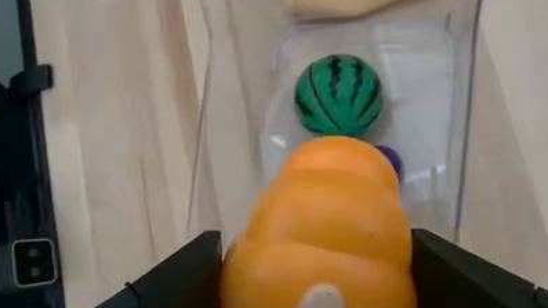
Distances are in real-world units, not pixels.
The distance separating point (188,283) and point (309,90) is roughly 237 mm.
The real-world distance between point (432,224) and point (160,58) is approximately 278 mm.
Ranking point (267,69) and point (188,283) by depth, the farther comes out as point (267,69).
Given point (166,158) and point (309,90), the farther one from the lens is point (166,158).
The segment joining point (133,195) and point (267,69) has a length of 169 mm.
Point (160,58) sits 418 mm from the camera.
